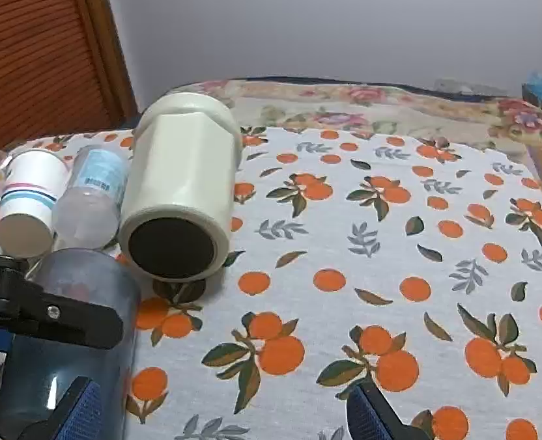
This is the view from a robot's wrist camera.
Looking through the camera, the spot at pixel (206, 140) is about 27 centimetres away.
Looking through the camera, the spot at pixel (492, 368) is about 19 centimetres away.
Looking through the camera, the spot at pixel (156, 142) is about 27 centimetres away.
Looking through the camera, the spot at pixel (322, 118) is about 116 centimetres away.
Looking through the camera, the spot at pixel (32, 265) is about 29 centimetres away.
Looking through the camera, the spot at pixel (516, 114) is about 112 centimetres away.
